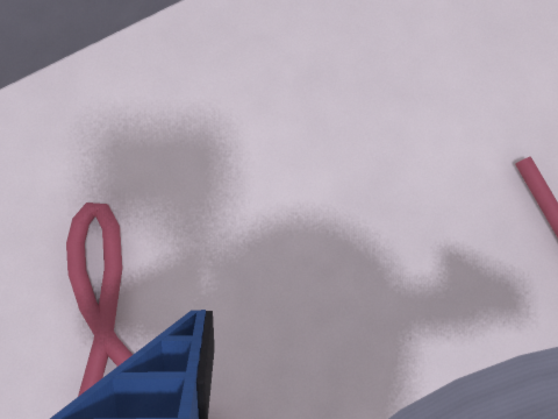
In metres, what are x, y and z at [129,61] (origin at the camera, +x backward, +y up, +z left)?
(-0.227, 0.065, 0.066)

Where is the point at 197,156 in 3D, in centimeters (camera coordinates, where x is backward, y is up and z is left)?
(-22.0, 2.2, 3.5)

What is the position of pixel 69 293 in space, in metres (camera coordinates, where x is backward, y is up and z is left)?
(-0.198, -0.033, 0.081)

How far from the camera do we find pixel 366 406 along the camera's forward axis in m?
0.20

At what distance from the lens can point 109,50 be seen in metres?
0.23

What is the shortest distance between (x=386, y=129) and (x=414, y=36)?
0.05 metres

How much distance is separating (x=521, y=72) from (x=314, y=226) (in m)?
0.12

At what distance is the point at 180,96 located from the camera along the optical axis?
8.90 inches

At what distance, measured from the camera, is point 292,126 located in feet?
0.75

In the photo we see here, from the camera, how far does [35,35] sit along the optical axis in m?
0.70

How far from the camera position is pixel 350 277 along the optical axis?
0.21 meters

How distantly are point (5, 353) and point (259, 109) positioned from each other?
0.462 feet

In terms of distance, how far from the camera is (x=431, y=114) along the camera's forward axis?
0.788 ft

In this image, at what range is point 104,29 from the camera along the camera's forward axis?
0.78 metres

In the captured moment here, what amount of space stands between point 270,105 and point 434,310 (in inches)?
4.32

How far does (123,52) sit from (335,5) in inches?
3.96

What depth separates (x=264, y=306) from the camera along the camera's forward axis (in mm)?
208
